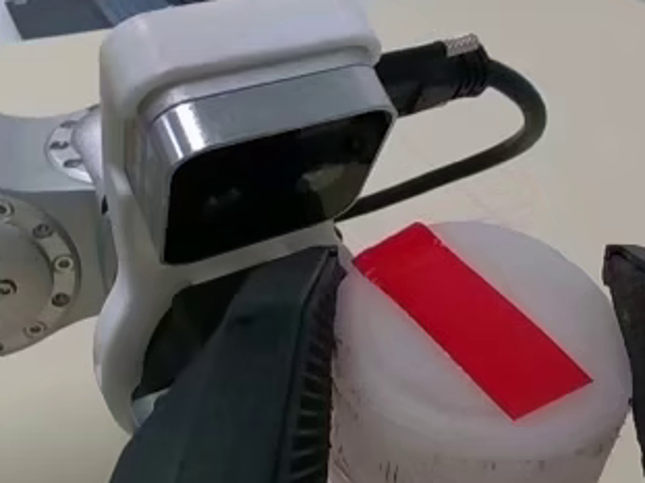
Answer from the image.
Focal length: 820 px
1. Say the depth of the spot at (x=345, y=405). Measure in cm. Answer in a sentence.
The distance from the camera to the spot at (x=345, y=405) is 9.4 cm.
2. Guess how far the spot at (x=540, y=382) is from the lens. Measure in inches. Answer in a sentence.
In camera coordinates, the spot at (x=540, y=382) has a depth of 3.5 in.
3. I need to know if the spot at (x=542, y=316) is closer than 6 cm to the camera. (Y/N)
N
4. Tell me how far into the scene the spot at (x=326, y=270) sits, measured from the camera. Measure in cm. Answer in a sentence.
Relative to the camera, the spot at (x=326, y=270) sits at a depth of 8.2 cm.
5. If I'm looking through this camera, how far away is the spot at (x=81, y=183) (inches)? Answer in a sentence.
The spot at (x=81, y=183) is at a depth of 9.0 in.
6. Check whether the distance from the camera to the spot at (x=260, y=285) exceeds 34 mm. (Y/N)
Y
